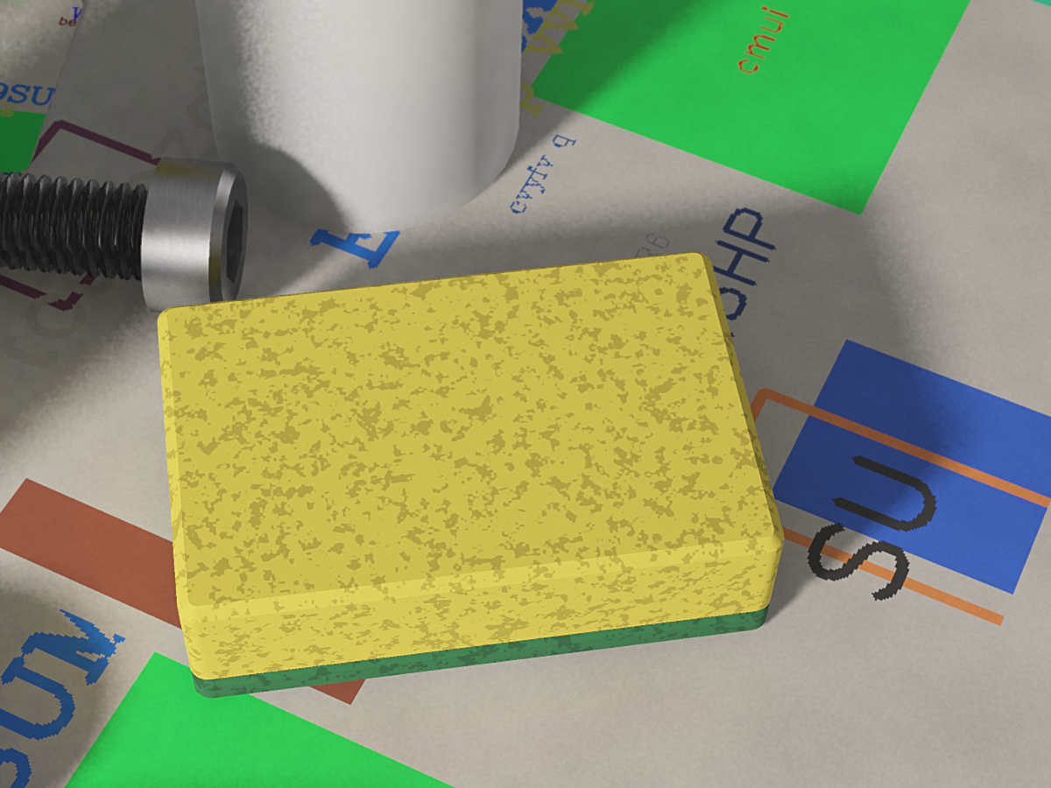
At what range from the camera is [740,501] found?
1.234 feet

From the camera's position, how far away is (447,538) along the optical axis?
37.0cm

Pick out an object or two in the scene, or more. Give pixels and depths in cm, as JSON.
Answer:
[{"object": "sponge", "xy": [461, 473], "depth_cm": 37.8}]

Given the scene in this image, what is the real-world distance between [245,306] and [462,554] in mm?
67

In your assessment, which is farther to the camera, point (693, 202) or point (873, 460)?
point (693, 202)

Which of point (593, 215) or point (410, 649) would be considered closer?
point (410, 649)

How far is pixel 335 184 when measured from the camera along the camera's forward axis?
0.437 metres

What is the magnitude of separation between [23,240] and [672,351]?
130 mm

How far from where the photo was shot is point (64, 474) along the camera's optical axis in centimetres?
41.2

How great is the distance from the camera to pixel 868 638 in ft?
1.295

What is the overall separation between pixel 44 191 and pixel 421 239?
0.255 feet

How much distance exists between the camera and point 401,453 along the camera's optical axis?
1.248ft

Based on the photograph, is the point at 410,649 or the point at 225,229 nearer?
the point at 410,649

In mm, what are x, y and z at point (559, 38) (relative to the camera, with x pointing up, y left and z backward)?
(80, -8, -484)

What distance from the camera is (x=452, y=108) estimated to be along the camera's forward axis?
42.7 centimetres

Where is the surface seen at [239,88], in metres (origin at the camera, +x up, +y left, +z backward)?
(0.061, 0.057, -0.427)

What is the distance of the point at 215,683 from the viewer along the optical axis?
0.380 metres

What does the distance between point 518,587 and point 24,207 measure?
0.130 metres
